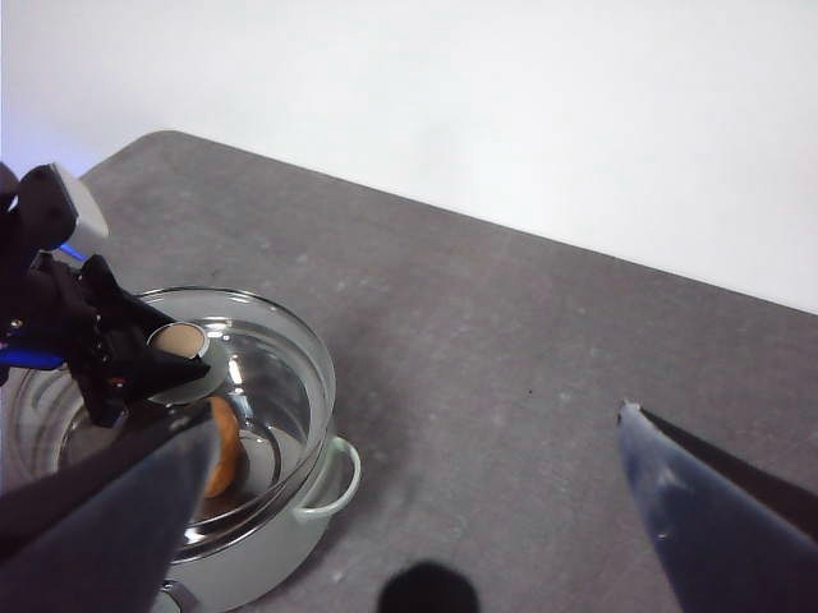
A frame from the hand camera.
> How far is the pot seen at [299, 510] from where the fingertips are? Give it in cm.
35.6 centimetres
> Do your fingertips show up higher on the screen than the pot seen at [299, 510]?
yes
